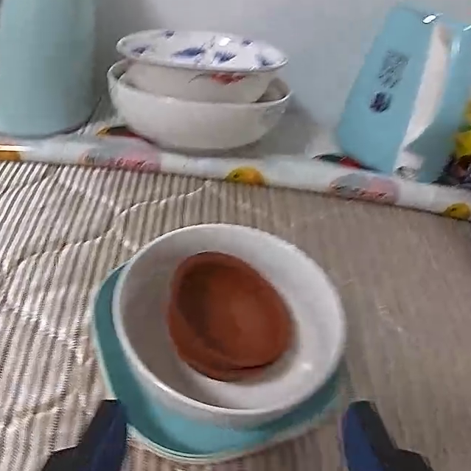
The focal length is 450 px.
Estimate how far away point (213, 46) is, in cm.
49.6
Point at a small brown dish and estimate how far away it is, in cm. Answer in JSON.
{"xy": [228, 316], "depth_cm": 25.7}
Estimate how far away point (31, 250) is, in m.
0.339
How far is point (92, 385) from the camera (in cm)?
27.3
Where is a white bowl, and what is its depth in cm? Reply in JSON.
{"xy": [203, 66], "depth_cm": 36.9}
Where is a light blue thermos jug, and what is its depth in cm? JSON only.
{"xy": [40, 40], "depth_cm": 37.0}
